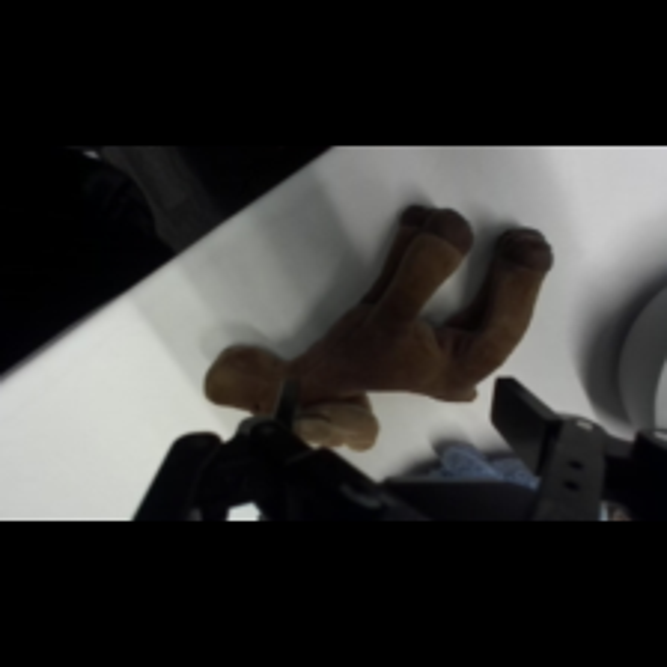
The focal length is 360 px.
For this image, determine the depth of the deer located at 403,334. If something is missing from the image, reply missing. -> 0.224 meters.
